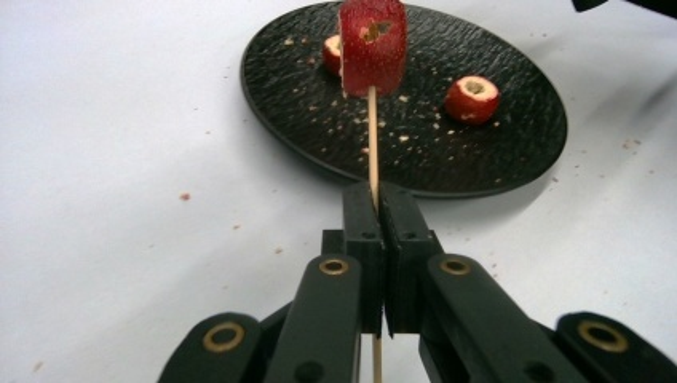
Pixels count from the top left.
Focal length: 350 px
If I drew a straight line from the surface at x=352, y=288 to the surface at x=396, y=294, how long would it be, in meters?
Around 0.017 m.
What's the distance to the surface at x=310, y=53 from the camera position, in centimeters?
Around 24.6 cm.
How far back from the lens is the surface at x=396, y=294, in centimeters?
Around 7.7 cm.
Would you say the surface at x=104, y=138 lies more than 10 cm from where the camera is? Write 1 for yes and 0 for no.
1
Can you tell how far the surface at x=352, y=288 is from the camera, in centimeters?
Around 6.4 cm.
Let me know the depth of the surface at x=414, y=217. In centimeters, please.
Around 8.4 cm.
